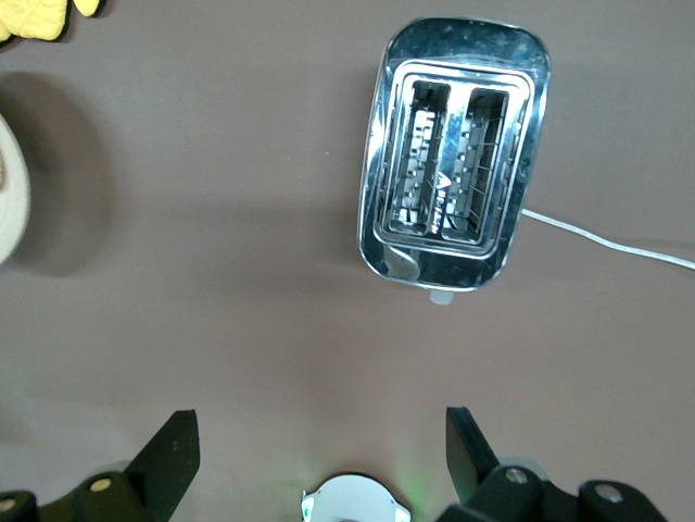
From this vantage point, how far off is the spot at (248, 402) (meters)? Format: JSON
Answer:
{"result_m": 0.701}
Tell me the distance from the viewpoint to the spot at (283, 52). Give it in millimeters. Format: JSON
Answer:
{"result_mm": 552}
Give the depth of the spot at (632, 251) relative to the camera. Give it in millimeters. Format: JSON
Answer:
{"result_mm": 554}
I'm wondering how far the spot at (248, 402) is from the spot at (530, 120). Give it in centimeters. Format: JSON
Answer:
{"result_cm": 59.0}
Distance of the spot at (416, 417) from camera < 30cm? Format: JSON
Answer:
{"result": false}
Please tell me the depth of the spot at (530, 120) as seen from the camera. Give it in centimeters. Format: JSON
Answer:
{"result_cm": 37.1}
